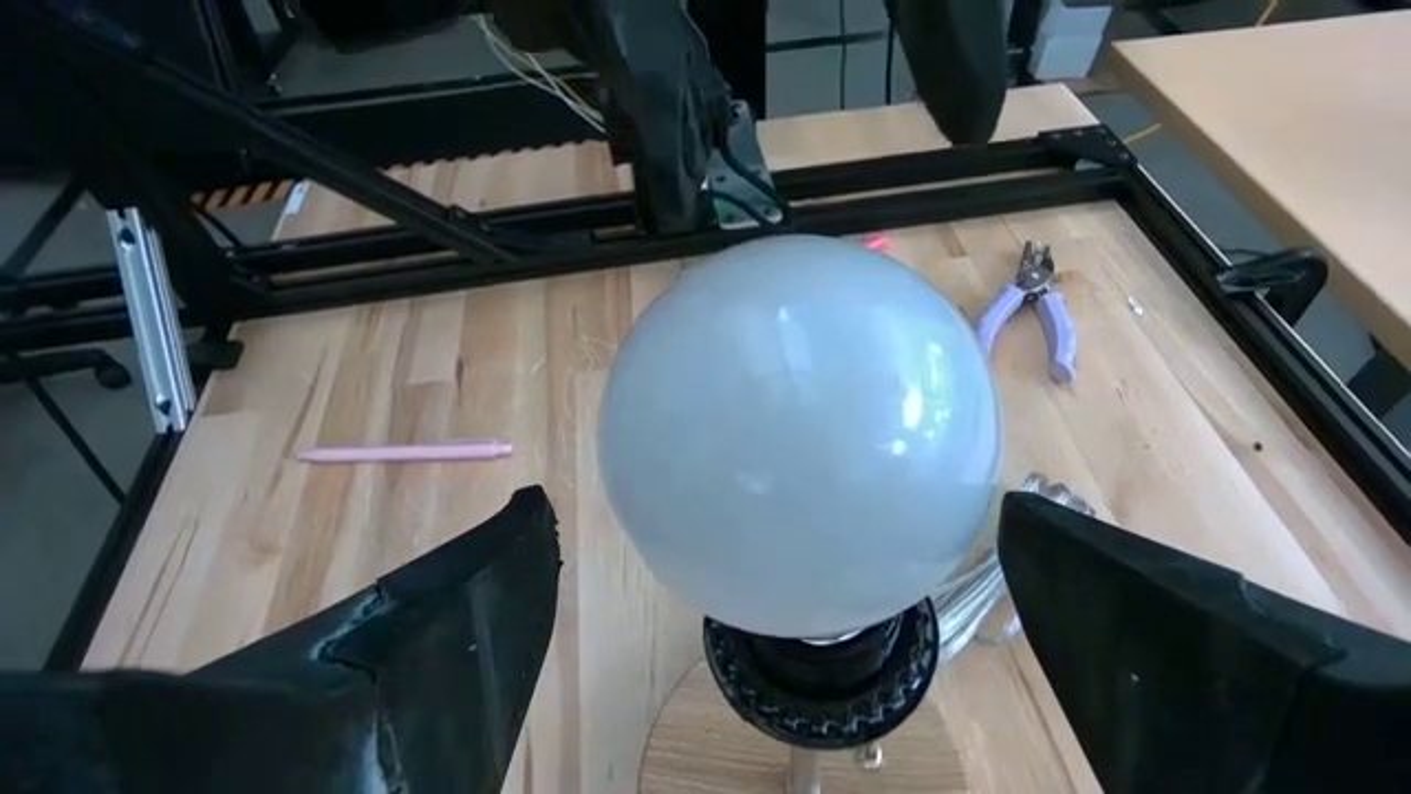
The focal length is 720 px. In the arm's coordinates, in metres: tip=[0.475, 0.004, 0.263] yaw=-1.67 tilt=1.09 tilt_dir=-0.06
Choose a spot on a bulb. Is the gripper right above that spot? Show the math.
Bulb: pixel (799, 431)
Where the gripper would land: (785, 521)
Gap right in the picture ≈ 0.001 m
Gap up in the picture ≈ -0.001 m
Picture right, in the arm's axes = (cos(yaw), sin(yaw)) = (cos(-1.67), sin(-1.67)) = (-0.099, -0.995)
Picture up, in the arm's axes = (-sin(yaw), cos(yaw)) = (0.995, -0.099)
Move = gap right × picture right + gap up × picture up = 0.001 × (-0.099, -0.995) + (-0.001) × (0.995, -0.099) = (-0.001, -0.001) m
Target = tip + move = (0.475, 0.004) + (-0.001, -0.001) = (0.474, 0.003) m
Length of the move = √((-0.001)² + (-0.001)²) = 0.001 m
Lined up (within 0.02 m)? 0.001 < 0.02, so yes
